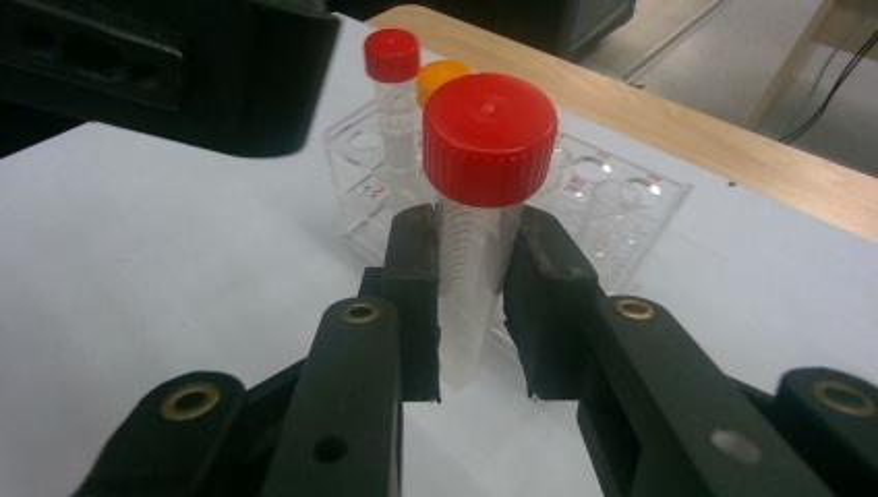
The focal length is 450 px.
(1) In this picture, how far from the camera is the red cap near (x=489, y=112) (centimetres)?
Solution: 6.2 cm.
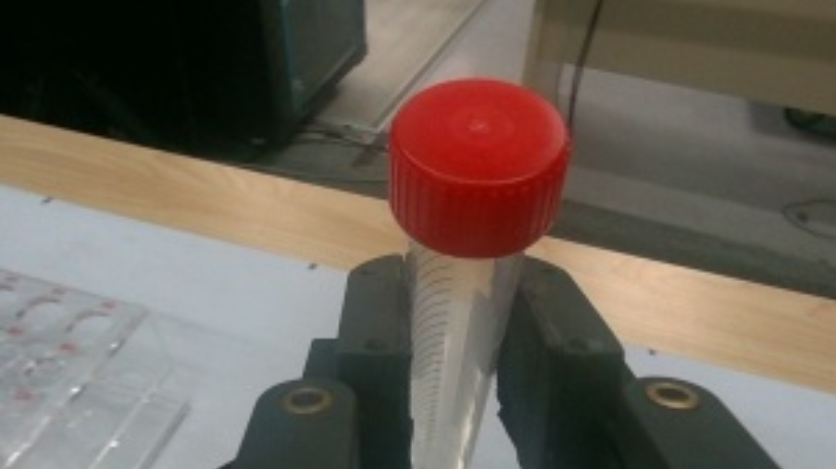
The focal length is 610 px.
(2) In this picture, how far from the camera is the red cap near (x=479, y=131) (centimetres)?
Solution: 6.1 cm.
